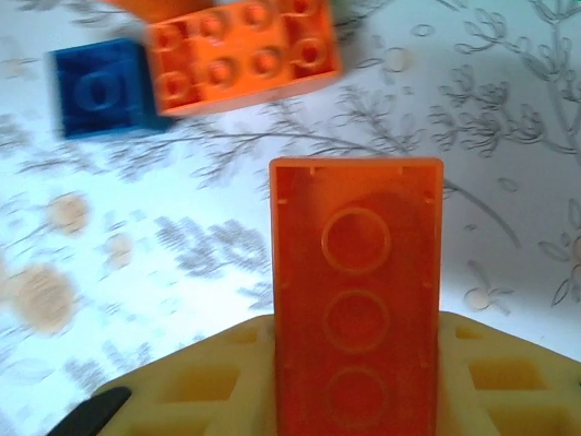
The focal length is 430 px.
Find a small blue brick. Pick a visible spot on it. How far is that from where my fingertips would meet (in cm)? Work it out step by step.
Where the fingertips would meet: at (353, 336), depth: about 9.3 cm
Small blue brick: at (106, 91), depth: about 14.7 cm
Ahead = object depth - fingertip depth = 14.7 - 9.3 = 5.4 cm
Right of the fingertips: about -8.5 cm
Down from the fingertips: about -6.4 cm
Distance = sqrt(ahead^2 + right^2 + down^2) = sqrt(5.4^2 + (-8.5)^2 + (-6.4)^2) = 11.9 cm
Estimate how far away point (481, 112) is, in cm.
14.8
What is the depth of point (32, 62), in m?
0.175
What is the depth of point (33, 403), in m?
0.178
